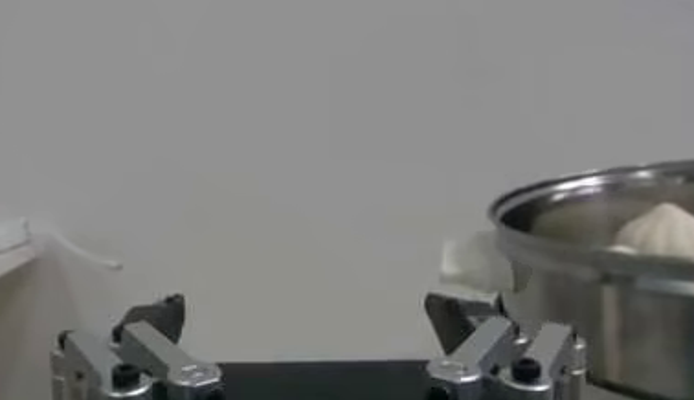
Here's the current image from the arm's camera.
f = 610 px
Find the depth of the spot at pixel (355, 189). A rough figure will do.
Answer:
about 0.69m
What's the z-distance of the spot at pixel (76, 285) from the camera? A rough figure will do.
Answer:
about 0.69m
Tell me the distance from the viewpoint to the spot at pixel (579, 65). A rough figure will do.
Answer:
about 0.68m
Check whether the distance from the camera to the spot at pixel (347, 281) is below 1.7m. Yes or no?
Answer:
yes
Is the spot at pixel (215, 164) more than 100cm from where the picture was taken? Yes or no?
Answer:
no
